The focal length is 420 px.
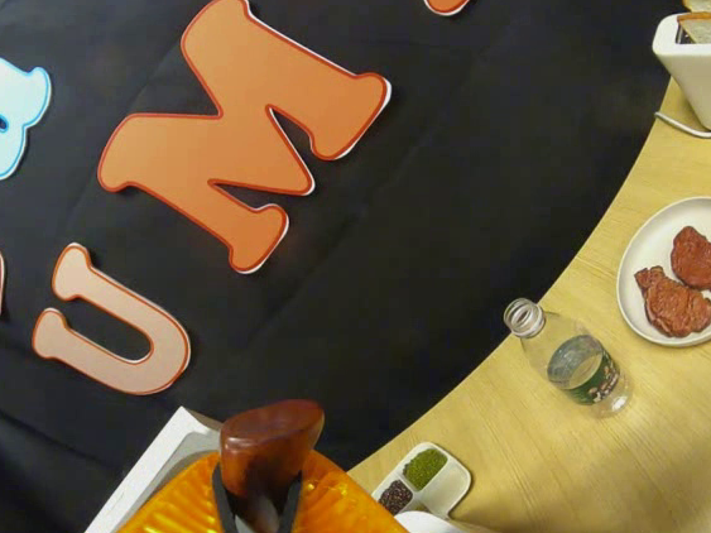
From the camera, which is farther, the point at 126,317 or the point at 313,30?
the point at 126,317

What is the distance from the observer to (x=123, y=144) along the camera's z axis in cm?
47.8

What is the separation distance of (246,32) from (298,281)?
1.348 feet

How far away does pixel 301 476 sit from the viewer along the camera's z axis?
10.5cm

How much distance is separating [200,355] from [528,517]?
57.0cm

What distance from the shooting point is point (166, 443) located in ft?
0.725

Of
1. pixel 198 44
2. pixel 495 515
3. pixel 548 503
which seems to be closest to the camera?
pixel 548 503

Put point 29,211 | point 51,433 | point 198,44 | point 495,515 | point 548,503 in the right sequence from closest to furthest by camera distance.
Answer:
point 548,503 < point 495,515 < point 198,44 < point 29,211 < point 51,433

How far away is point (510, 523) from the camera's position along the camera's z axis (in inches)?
14.61

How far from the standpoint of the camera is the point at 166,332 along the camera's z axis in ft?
1.968

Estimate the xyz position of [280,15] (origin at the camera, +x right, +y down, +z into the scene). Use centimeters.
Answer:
(-7.5, -38.6, 44.6)

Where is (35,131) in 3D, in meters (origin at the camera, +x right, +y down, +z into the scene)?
(-0.481, -0.249, 0.451)

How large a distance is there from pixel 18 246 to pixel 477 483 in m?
0.843

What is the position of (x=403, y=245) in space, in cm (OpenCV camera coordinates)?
(7.1, -3.4, 58.6)

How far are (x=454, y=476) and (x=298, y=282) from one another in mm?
401

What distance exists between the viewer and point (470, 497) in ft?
1.494

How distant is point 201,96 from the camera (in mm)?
472

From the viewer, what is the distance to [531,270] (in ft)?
2.062

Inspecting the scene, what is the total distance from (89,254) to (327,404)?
50.5 centimetres

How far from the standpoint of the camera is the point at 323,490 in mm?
97

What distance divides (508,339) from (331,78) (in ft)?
1.687

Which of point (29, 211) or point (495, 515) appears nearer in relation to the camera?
point (495, 515)
